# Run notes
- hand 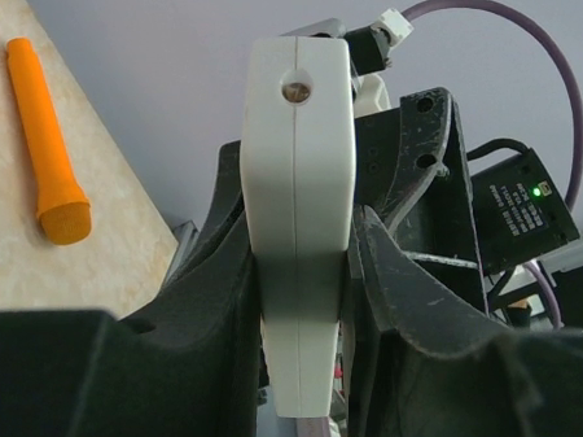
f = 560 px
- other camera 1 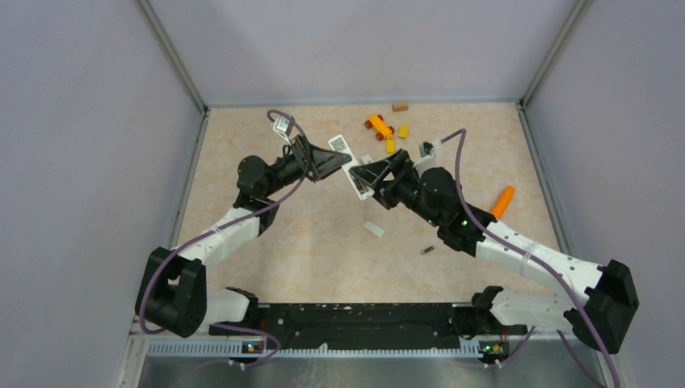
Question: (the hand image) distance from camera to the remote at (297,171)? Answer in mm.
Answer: That's 94 millimeters.

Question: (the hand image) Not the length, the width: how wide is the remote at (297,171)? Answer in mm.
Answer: Around 19 millimeters across.

